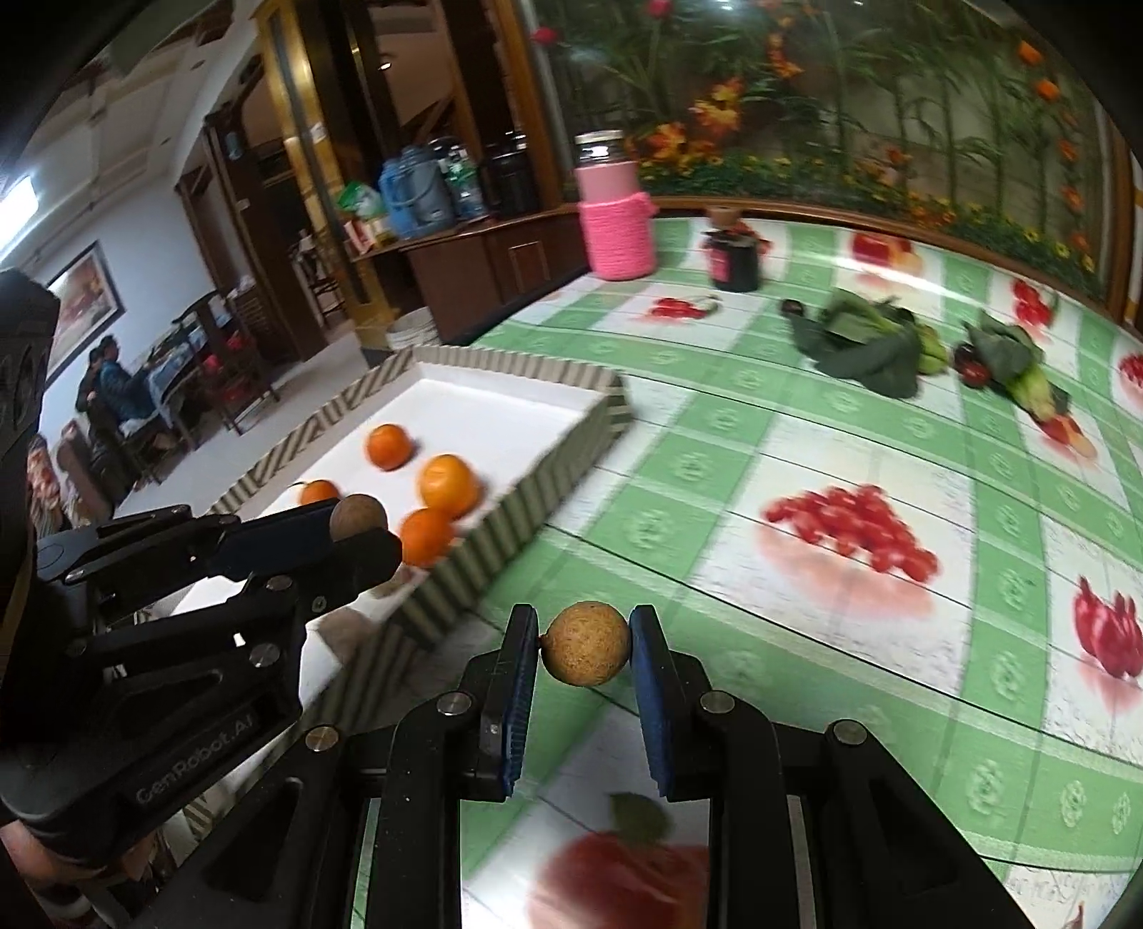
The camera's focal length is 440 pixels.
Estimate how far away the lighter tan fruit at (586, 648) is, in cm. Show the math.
True size ~ 2.3 cm
Opposite edges: (586, 601), (586, 687)
Size in the image = 687 - 601 = 86 px
Depth = focal length * true size / size in the image = 440 * 2.3 / 86 = 11.8 cm
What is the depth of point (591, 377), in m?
0.259
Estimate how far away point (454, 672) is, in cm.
17.6
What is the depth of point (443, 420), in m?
0.317
